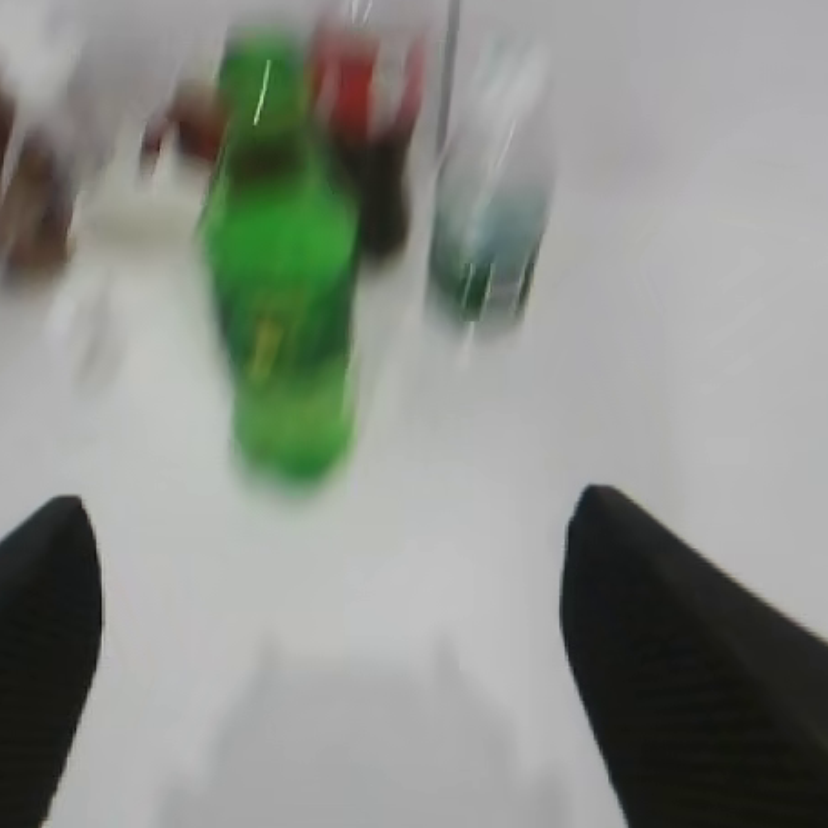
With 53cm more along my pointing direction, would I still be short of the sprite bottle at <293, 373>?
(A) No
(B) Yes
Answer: (A)
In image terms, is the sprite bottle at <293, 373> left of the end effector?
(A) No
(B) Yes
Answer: (B)
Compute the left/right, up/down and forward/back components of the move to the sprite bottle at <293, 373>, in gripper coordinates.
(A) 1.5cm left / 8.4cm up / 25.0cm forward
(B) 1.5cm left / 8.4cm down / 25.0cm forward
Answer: (B)
